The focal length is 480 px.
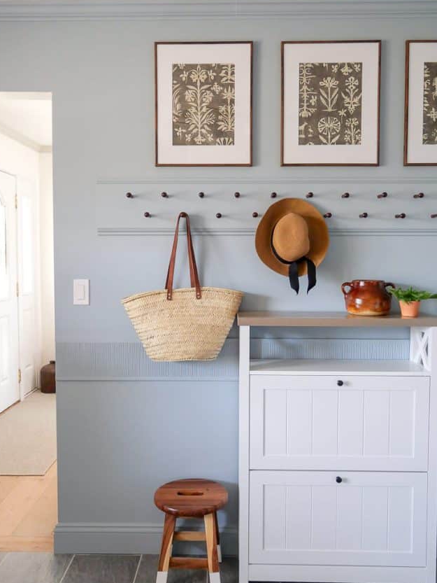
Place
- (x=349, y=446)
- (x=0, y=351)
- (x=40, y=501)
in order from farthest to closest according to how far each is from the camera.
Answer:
(x=0, y=351) > (x=40, y=501) > (x=349, y=446)

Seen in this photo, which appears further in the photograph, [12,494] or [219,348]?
[12,494]

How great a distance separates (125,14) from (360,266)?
59.6 inches

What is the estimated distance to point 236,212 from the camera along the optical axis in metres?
2.14

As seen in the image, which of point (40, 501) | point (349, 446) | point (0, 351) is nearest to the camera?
point (349, 446)

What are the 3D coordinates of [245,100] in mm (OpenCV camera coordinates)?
(119, -835, 2102)

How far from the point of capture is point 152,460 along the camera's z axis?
220cm

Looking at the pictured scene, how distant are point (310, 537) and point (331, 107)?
180 cm

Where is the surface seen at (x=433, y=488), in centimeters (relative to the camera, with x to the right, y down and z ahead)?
(85, 78, 192)

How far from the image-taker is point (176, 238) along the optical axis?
6.67ft

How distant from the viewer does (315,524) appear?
6.36 ft

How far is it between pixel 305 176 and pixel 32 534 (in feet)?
6.94

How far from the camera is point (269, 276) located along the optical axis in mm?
2154

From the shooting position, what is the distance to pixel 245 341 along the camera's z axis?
191 cm

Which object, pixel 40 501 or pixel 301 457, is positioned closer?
pixel 301 457

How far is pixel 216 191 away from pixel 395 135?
822mm

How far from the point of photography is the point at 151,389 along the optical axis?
2.20 metres

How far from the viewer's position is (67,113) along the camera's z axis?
213 cm

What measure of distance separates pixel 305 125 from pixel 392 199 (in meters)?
0.50

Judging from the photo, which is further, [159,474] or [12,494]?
[12,494]

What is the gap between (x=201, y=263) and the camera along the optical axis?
7.08 feet

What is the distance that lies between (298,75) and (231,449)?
1.68m

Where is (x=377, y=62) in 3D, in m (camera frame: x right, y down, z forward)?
(0.69, -0.99, 2.09)
